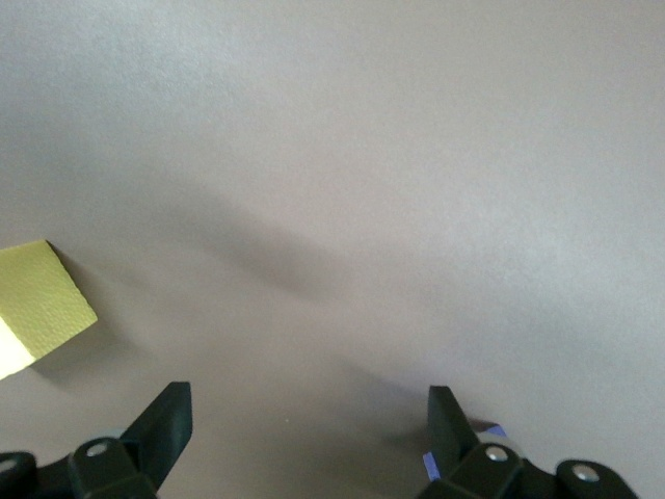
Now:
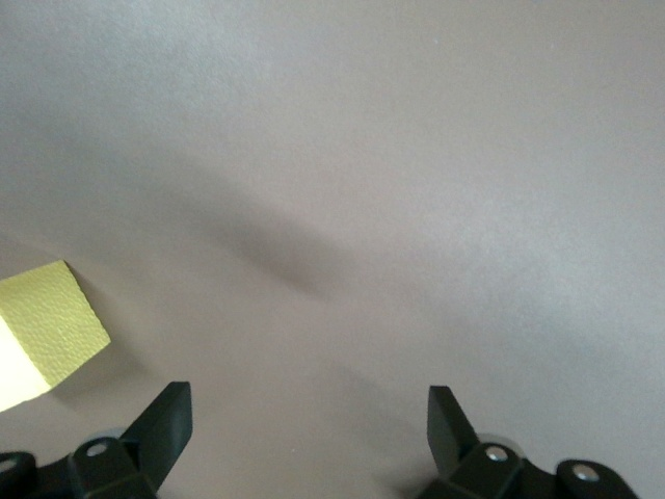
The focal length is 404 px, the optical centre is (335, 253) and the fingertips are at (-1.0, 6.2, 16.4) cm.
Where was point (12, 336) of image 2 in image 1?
out of view
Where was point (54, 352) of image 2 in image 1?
[38, 327]
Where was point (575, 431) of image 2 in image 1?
[574, 420]
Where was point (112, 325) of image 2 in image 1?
[99, 304]
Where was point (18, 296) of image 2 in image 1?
out of view
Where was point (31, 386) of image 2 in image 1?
[15, 358]
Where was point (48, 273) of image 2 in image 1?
[29, 251]
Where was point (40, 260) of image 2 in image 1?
[20, 239]
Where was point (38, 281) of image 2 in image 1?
[19, 258]
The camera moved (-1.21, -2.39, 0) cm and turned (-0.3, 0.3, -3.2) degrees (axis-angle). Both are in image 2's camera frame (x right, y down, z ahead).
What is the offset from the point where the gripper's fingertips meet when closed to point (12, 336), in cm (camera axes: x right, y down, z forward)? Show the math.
In image 1: out of view, so can't triangulate
Depth by eye ≈ 19.6 cm
Right of the camera ≈ -15.9 cm
Down from the camera ≈ 4.0 cm
Offset = (right, down, depth) − fingertips = (-15.9, 4.0, 19.6) − (-1.0, 6.2, 16.4) = (-14.9, -2.2, 3.2) cm
Would the fingertips close on that exact spot? no
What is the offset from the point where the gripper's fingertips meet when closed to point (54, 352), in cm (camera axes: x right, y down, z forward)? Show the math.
In image 1: (38, 327)
Lens distortion: small
Without the rotation = (38, 327) rotated by (0.3, -0.3, 3.2) degrees = (31, 308)
Shift in y = 308 − 352 = -44 px
Pixels from centre = 308 − 253 = 55 px
Depth = (focal length × move down − pixels from centre × move ahead) ÷ shift = (404 × (-2.39) − 55 × 0) ÷ (-44) = (-965.56 − 0) ÷ (-44) = -965.56 ÷ (-44) = 21.9 cm
Right of the camera ≈ -15.4 cm
Down from the camera ≈ 5.5 cm
Offset = (right, down, depth) − fingertips = (-15.4, 5.5, 21.9) − (-1.0, 6.2, 16.4) = (-14.4, -0.7, 5.5) cm
Would the fingertips close on that exact spot? no
